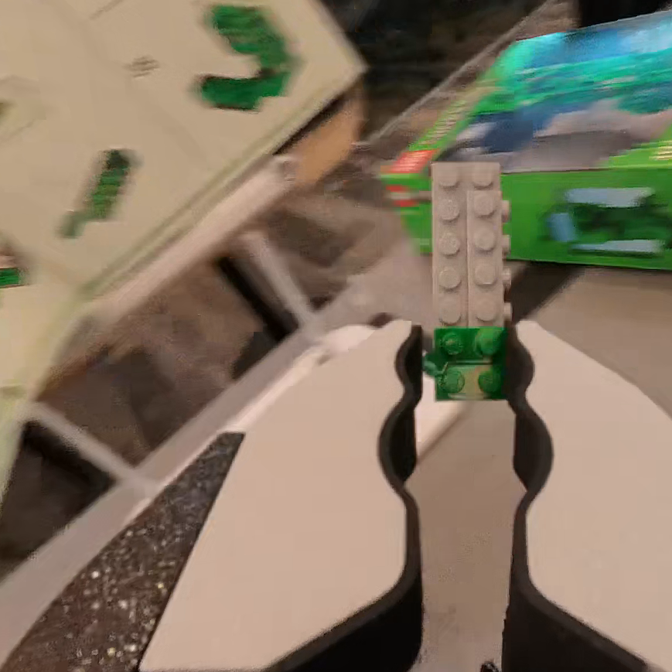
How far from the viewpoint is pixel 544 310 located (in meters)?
0.404

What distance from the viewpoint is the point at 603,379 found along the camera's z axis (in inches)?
3.94

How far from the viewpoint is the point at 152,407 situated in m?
2.064

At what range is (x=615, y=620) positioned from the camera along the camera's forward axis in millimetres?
61

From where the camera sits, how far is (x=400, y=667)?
0.241 feet

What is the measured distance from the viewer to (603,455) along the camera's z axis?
0.084m

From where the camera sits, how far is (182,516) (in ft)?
0.278

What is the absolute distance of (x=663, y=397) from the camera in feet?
0.993

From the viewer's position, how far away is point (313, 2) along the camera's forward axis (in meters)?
0.342
